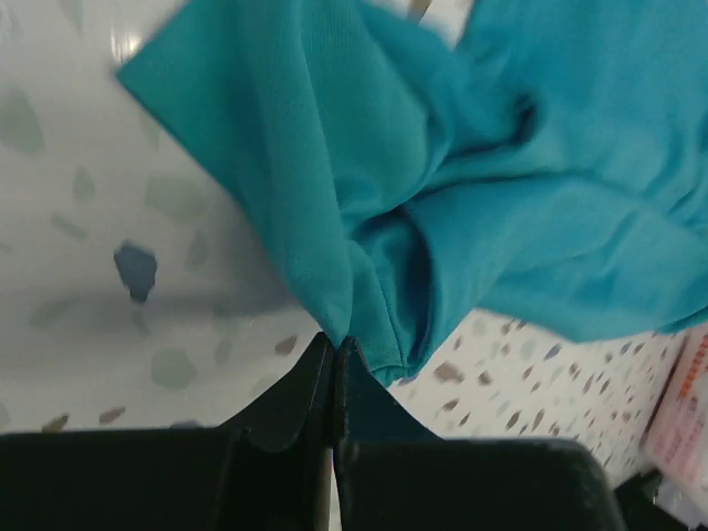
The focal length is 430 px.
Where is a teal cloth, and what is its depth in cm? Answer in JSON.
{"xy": [517, 174], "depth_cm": 20.9}
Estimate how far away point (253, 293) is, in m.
0.172
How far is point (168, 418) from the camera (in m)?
0.169
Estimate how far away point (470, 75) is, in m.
0.189
